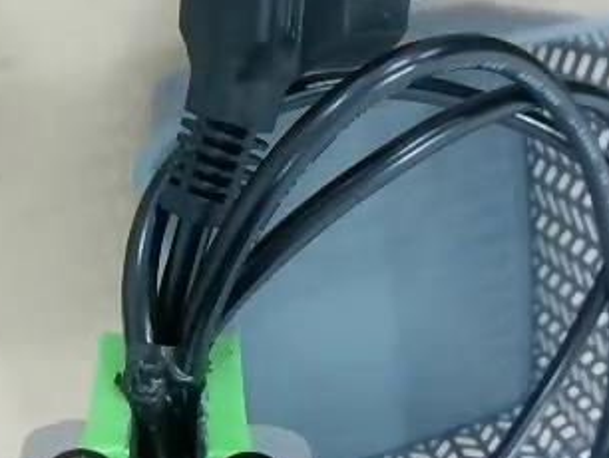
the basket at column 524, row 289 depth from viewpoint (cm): 45.1
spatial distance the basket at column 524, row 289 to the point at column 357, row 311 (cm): 11.3
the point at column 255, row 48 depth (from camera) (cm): 11.3
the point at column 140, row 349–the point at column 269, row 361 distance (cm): 30.8
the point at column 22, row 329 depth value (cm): 38.6
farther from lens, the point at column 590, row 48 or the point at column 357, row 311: point at column 357, row 311
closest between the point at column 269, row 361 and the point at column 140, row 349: point at column 140, row 349
